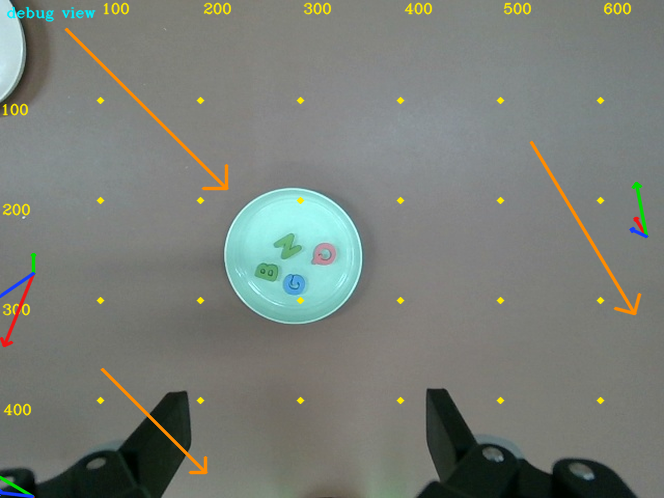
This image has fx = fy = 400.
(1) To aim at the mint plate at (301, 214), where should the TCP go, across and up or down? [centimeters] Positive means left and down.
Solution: (3.3, -6.3)
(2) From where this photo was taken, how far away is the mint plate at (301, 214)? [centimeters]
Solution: 58.8
